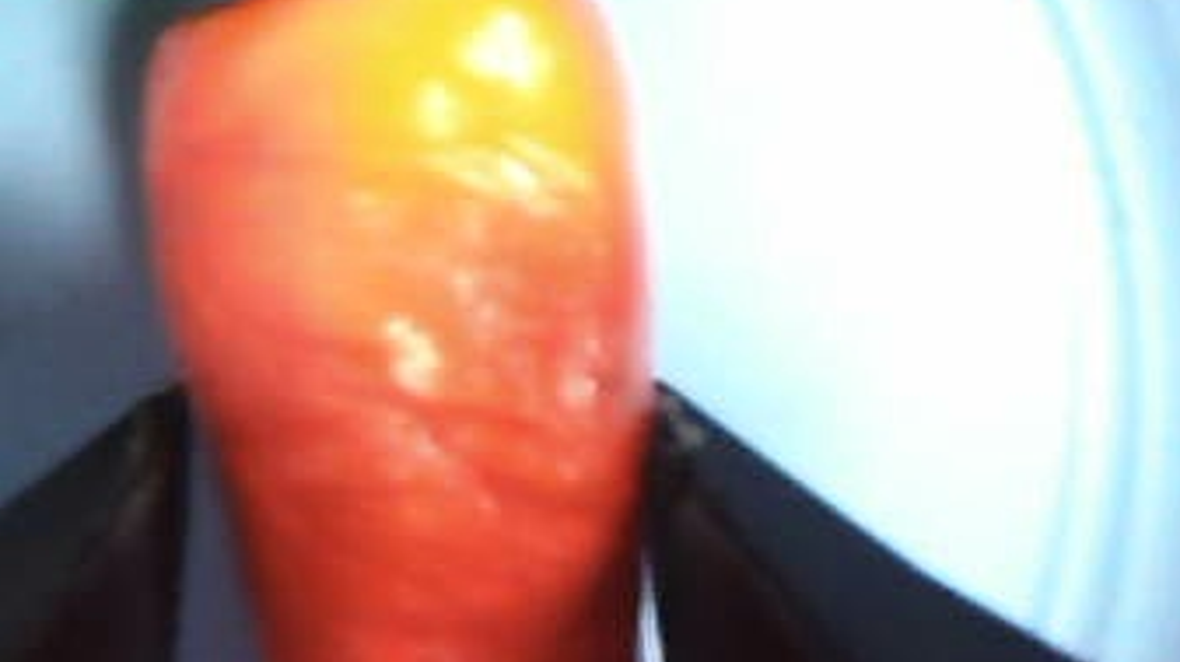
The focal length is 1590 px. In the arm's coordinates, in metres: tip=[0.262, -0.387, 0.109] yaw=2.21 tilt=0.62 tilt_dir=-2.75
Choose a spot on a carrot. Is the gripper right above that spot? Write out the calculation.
Carrot: pixel (393, 201)
Going straight down, the gripper lands at: (414, 439)
Error right in the picture ≈ -0.004 m
Error up in the picture ≈ 0.016 m
Picture right, in the arm's axes = (cos(yaw), sin(yaw)) = (cos(2.21), sin(2.21)) = (-0.597, 0.803)
Picture up, in the arm's axes = (-sin(yaw), cos(yaw)) = (-0.803, -0.597)
Move = error right × picture right + error up × picture up = -0.004 × (-0.597, 0.803) + 0.016 × (-0.803, -0.597) = (-0.010, -0.013) m
Goal = tip + move = (0.262, -0.387) + (-0.010, -0.013) = (0.252, -0.400) m
Distance to move = √((-0.010)² + (-0.013)²) = 0.016 m
Lined up (within 0.02 m)? 0.016 < 0.02, so yes
